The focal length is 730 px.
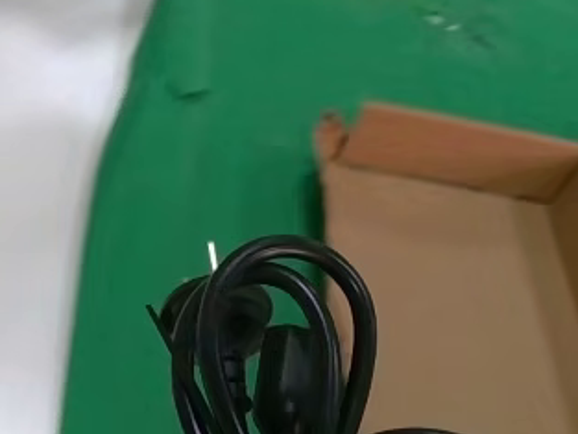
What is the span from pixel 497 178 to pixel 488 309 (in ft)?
0.350

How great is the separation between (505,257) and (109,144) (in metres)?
0.284

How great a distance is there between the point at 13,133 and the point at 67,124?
0.036 meters

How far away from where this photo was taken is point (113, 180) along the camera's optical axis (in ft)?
1.488

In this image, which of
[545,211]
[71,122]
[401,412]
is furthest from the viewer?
[545,211]

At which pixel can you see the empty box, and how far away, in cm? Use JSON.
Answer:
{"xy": [471, 314], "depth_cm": 48.4}

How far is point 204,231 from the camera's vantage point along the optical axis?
0.458m

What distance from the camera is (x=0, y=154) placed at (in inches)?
17.74

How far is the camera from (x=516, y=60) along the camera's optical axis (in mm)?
668

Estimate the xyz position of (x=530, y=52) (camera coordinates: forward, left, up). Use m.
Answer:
(0.682, -0.215, 0.145)

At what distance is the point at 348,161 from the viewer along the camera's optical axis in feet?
1.707

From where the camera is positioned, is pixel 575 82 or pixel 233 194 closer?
pixel 233 194

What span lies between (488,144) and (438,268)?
96 mm

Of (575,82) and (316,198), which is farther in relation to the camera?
(575,82)

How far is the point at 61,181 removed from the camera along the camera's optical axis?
1.484 ft

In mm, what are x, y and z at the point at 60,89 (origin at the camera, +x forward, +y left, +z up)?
(496, 157, 87)

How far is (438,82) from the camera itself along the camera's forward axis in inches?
24.35

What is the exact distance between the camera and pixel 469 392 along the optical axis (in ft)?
1.467

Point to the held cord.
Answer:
(268,385)
